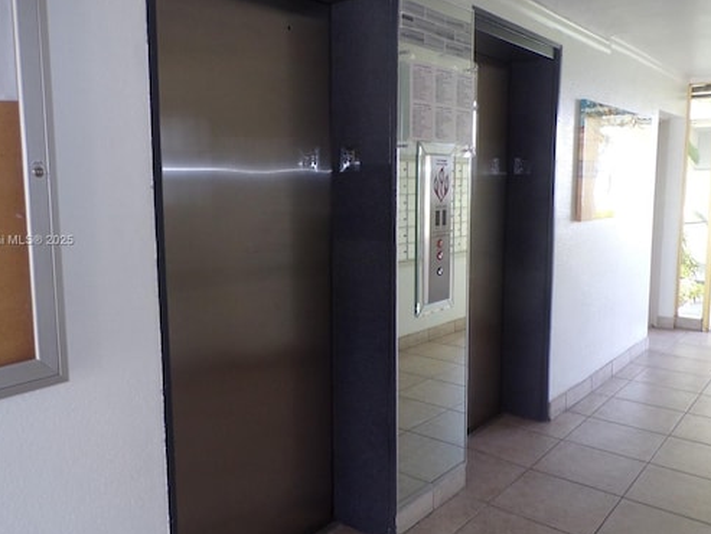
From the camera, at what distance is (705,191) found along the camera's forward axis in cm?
583

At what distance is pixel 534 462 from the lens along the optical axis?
118 inches

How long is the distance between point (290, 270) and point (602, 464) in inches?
77.9

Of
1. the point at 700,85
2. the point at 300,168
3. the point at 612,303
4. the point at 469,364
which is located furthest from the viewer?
the point at 700,85

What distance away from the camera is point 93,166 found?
4.13ft

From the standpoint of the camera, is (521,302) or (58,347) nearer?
(58,347)

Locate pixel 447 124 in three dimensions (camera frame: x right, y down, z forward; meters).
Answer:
(0.38, -0.58, 2.34)

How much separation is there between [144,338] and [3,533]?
0.47 meters

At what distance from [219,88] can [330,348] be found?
1111 millimetres

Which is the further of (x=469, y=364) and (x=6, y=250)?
(x=469, y=364)

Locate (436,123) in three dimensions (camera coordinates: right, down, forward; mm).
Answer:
(321, -572, 2272)

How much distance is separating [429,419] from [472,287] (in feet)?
3.23

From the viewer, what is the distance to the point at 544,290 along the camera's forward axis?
3.30 meters

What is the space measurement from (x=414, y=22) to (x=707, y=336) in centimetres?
481

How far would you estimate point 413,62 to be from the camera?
2122 millimetres

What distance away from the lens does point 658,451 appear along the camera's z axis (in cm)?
315

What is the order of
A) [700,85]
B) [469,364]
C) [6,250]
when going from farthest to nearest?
[700,85], [469,364], [6,250]

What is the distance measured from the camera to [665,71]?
4848 mm

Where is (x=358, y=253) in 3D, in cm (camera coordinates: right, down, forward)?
(1, -5, 223)

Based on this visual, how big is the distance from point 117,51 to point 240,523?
160 centimetres

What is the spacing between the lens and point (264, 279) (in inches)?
81.6

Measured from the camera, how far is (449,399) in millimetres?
2594

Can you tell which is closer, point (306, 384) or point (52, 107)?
point (52, 107)
